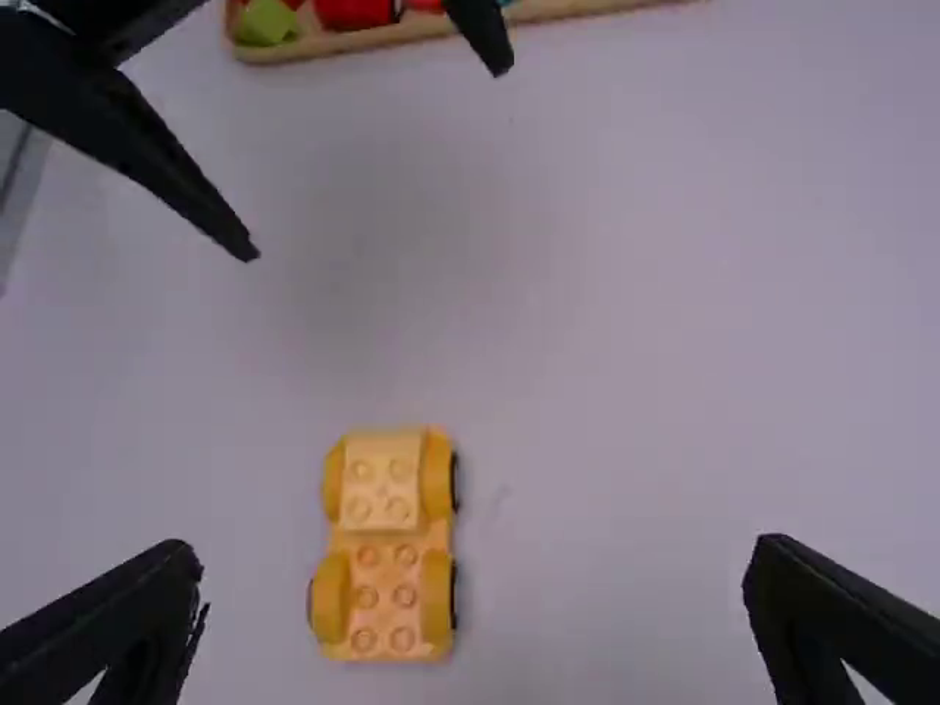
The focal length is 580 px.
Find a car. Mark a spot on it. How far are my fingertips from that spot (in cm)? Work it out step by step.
Where the fingertips would meet: at (476, 570), depth ≈ 9.5 cm
Car: at (385, 545), depth ≈ 23.8 cm
Forward = object depth - fingertip depth = 23.8 - 9.5 = 14.3 cm
Right of the fingertips ≈ -3.6 cm
Down from the fingertips ≈ 4.2 cm
Distance = √(forward² + right² + down²) = √(14.3² + (-3.6)² + 4.2²) = 15.3 cm
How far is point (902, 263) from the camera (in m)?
0.306
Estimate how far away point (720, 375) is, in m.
0.287
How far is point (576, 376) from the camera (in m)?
0.293
